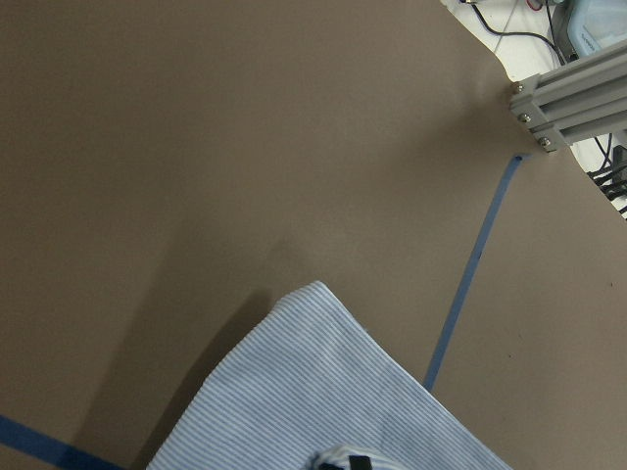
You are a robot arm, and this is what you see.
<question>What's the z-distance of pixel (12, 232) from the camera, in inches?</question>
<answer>8.4 inches.</answer>
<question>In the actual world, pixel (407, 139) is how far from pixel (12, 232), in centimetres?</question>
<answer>25.9 centimetres.</answer>
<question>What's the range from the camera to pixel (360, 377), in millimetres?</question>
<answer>295 millimetres.</answer>
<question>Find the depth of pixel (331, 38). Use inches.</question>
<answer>12.5 inches.</answer>
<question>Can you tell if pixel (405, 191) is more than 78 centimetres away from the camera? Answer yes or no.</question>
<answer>No.</answer>
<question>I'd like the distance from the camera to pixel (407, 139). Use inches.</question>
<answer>13.5 inches.</answer>
